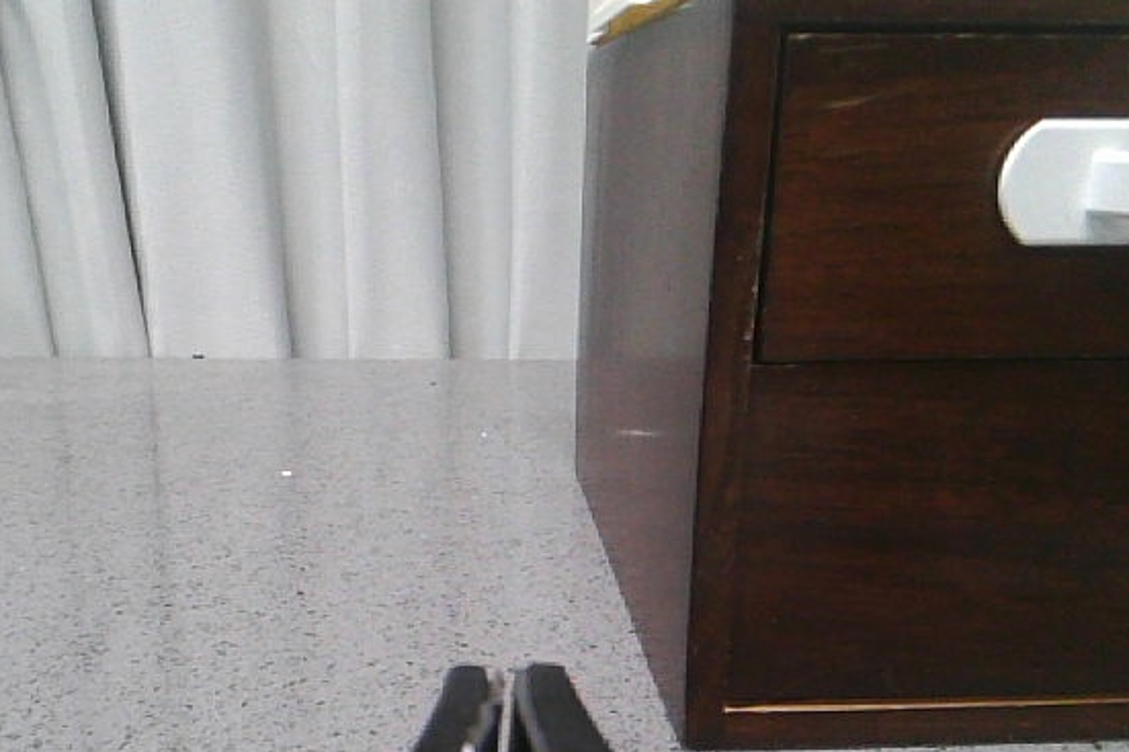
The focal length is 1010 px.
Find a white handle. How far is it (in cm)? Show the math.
Position in the image: (1078, 183)
Opposite edges: (1077, 119), (1077, 244)
Apparent span = 244 − 119 = 125 px
Physical span ≈ 2.9 cm
Distance from the camera = focal length × physical span / apparent span = 1010 × 2.9 / 125 = 23.4 cm
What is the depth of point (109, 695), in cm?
32.4
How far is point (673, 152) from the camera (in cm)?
29.1
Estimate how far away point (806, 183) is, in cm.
24.7
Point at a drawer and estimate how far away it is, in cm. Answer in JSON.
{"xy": [914, 205], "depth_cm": 25.0}
